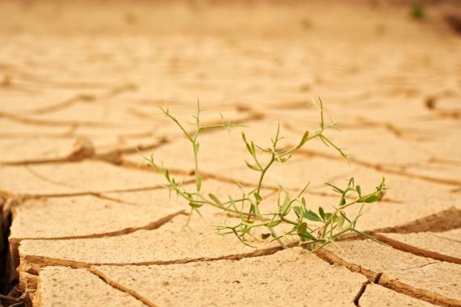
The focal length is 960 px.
the dry soil chunk near (x=255, y=296) depth: 64 centimetres.
deeper object, the surface at (x=390, y=276) vs the surface at (x=72, y=207): The surface at (x=72, y=207).
lens-to-green seedling distance: 72 centimetres.
the surface at (x=328, y=288) camera depth: 66 centimetres.
the surface at (x=421, y=245) depth estimate: 73 centimetres.
